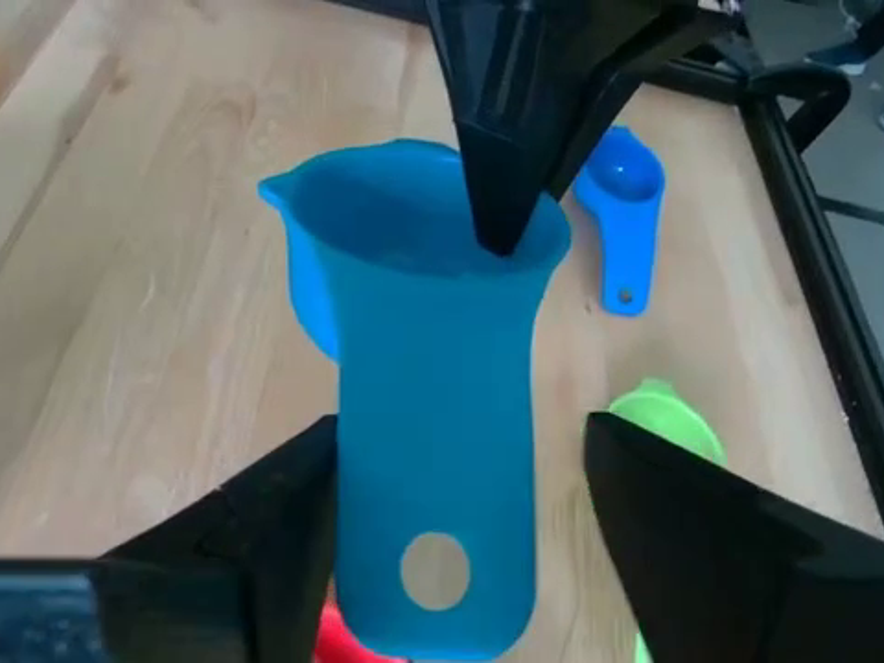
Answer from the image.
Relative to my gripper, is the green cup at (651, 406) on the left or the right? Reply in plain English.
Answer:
The side of the gripper that the green cup at (651, 406) is on is the right.
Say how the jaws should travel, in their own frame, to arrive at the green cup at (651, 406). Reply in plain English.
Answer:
In gripper coordinates, the offset from the fingertips to the green cup at (651, 406) is 11.3 cm right, 8.5 cm down and 17.6 cm forward.
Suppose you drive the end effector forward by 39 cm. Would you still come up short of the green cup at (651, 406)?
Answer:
no
